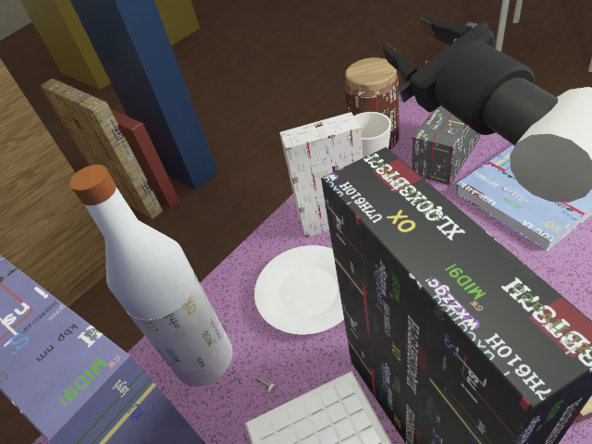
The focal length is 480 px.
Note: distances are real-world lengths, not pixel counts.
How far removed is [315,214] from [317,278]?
0.304ft

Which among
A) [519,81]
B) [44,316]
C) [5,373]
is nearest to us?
[5,373]

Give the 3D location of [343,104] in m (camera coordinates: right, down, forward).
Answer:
(0.211, -0.519, 2.107)

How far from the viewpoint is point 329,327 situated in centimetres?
57.5

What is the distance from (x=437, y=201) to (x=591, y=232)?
432 millimetres

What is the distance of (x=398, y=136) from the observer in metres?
0.800

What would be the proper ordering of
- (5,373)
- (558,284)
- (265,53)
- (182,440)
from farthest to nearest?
(265,53) → (558,284) → (182,440) → (5,373)

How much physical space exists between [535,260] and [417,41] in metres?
2.039

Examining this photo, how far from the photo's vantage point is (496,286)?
0.262 metres

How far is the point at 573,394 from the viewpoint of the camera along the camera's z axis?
0.240 metres

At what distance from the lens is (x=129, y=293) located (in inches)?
16.97

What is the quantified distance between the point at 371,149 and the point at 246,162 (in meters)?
1.280

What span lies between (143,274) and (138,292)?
19 millimetres

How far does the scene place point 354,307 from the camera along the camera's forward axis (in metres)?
0.426

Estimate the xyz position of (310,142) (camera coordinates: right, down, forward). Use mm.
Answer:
(18, -97, 583)

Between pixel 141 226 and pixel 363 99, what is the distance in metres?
0.427

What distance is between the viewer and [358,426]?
488 mm

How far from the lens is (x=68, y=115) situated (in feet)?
5.312

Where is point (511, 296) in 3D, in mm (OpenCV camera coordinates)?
(116, 40, 256)

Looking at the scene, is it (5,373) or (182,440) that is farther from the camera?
(182,440)

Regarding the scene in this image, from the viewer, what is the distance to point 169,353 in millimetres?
508

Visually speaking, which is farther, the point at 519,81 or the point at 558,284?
the point at 558,284
